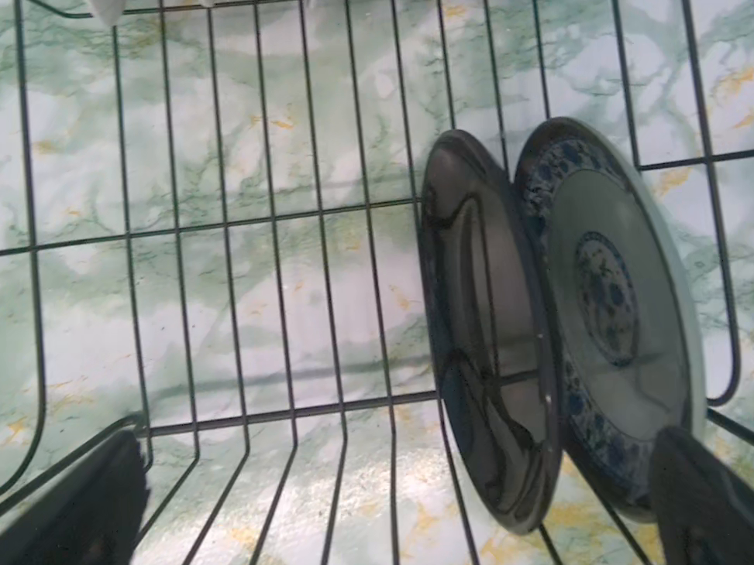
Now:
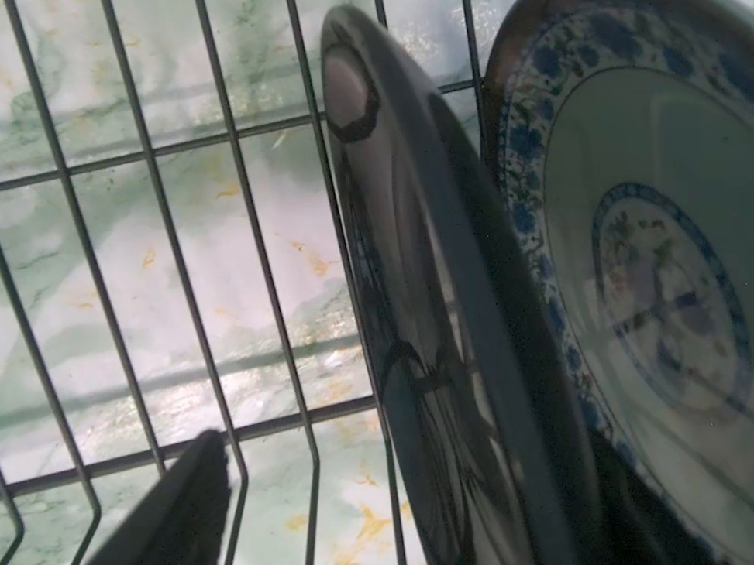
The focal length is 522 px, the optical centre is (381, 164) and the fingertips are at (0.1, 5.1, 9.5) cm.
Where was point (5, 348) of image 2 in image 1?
[202, 336]
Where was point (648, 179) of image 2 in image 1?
[600, 229]
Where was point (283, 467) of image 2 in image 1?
[365, 455]
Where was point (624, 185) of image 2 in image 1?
[590, 232]
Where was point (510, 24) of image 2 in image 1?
[525, 151]
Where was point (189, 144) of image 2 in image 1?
[343, 209]
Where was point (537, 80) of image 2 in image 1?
[541, 182]
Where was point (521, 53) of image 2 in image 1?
[532, 168]
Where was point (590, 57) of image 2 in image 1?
[565, 167]
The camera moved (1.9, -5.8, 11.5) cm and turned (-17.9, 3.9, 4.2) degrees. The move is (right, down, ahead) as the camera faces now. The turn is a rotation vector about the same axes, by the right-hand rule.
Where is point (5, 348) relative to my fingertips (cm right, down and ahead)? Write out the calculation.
Same point in image 1: (202, 336)
Lens distortion: small
Without the rotation = (202, 336) rotated by (17.9, -3.9, -4.2) degrees = (179, 183)
Shift in x = 179 - 5 = 174 px
Pixels from centre = 179 - 381 = -202 px
Depth = (focal length * move right - pixels from centre * move ahead) / shift = (522 * 1.9 - (-202) * 11.5) / 174 = (991.8 - (-2323)) / 174 = 3314.8 / 174 = 19.1 cm
Right of the camera ≈ -13.9 cm
Down from the camera ≈ 6.3 cm
From the fingertips = (right, down, depth) - fingertips = (-13.9, 6.3, 19.1) - (0.1, 5.1, 9.5) = (-14.0, 1.2, 9.6) cm
Is that point where the fingertips would close? no
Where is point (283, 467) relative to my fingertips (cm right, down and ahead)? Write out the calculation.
Same point in image 1: (365, 455)
Lens distortion: small
Without the rotation = (365, 455) rotated by (17.9, -3.9, -4.2) degrees = (346, 270)
Shift in y = 270 - 467 = -197 px
Pixels from centre = 270 - 164 = 106 px
Depth = (focal length * move down - pixels from centre * move ahead) / shift = (522 * (-5.8) - 106 * 11.5) / (-197) = (-3027.6 - 1219) / (-197) = -4246.6 / (-197) = 21.6 cm
Right of the camera ≈ -4.1 cm
Down from the camera ≈ 11.8 cm
From the fingertips = (right, down, depth) - fingertips = (-4.1, 11.8, 21.6) - (0.1, 5.1, 9.5) = (-4.2, 6.7, 12.1) cm
Is that point where the fingertips would close? no
